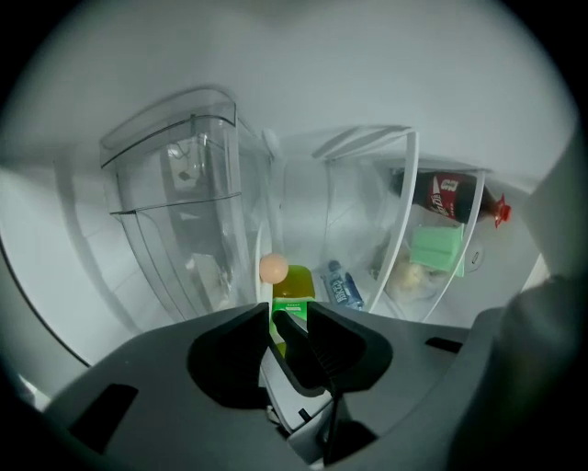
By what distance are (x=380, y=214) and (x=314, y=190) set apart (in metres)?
0.241

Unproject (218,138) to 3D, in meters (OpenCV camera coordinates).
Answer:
(-0.047, -0.063, 0.073)

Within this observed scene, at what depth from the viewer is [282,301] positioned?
282 millimetres

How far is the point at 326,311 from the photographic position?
0.083 meters

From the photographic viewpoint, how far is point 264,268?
0.170 metres

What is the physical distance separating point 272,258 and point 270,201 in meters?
0.235

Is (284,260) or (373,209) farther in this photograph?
(373,209)

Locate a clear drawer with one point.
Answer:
[184, 212]

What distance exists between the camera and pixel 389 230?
436 mm

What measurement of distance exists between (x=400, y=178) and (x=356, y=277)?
0.367 metres

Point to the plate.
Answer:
[259, 277]

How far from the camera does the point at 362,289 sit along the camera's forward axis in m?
0.425

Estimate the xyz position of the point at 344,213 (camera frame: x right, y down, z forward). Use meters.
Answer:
(0.165, -0.069, 0.409)

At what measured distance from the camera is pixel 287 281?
13.52 inches

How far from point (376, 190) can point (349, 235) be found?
16.8 centimetres

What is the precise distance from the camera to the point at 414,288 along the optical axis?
1.021 feet

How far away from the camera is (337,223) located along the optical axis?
42.1cm

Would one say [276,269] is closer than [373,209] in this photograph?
Yes
